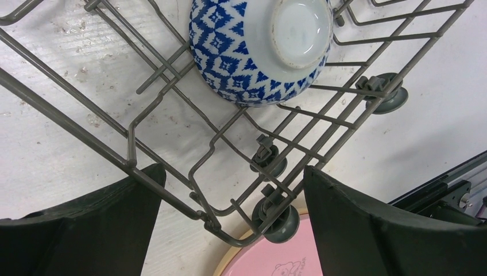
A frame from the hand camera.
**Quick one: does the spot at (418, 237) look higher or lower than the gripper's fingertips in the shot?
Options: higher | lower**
lower

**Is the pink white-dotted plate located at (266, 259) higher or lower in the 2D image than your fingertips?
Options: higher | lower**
lower

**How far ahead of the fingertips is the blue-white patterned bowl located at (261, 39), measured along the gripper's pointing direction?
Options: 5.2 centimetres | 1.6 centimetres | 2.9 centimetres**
5.2 centimetres

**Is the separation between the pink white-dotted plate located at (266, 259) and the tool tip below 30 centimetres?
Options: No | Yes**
Yes

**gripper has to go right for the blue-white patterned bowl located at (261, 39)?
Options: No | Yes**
Yes

